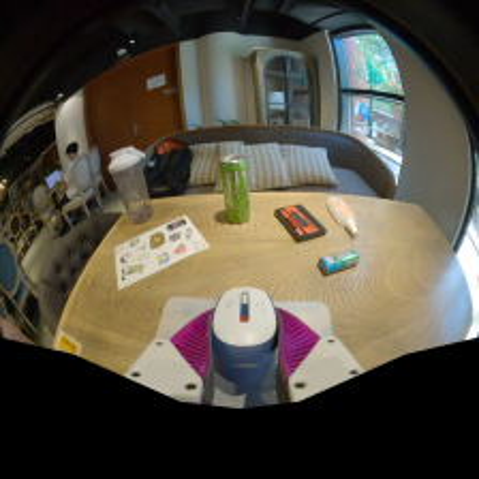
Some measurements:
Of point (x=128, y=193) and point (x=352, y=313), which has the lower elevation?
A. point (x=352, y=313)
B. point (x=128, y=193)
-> A. point (x=352, y=313)
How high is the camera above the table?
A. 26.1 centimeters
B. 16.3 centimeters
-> A. 26.1 centimeters
